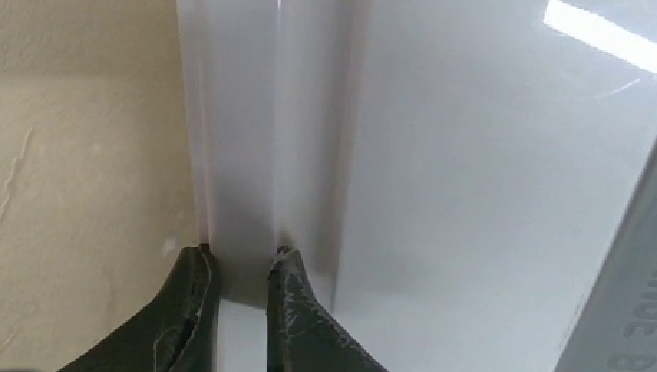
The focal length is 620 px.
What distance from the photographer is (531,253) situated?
0.163 m

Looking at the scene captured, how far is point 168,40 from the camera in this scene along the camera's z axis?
0.190 meters

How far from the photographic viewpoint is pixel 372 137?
14.1cm

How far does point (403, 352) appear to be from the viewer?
0.178 metres

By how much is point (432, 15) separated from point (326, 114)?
0.101 feet

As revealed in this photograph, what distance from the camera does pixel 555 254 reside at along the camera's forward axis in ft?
0.537

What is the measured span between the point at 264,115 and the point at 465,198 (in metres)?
0.054

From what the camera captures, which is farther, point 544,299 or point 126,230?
point 126,230

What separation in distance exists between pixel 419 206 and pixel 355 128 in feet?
0.088

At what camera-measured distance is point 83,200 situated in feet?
0.662

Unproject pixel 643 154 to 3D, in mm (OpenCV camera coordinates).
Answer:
(74, -8, 151)

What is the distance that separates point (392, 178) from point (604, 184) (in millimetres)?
52

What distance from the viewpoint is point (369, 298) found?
16.6 cm

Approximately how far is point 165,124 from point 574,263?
0.130 metres

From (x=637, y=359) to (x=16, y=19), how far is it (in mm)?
204

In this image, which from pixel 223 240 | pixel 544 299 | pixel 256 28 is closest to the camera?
pixel 256 28

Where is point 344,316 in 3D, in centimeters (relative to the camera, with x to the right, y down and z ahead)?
(0.4, 3.5, 16.9)

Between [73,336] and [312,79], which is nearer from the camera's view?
[312,79]

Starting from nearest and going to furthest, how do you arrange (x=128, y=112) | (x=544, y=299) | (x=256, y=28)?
(x=256, y=28)
(x=544, y=299)
(x=128, y=112)

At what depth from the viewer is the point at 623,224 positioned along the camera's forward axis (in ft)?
0.528

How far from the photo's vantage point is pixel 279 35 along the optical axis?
12.5 cm

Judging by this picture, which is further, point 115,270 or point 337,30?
point 115,270

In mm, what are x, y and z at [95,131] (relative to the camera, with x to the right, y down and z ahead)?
(-75, -18, 193)
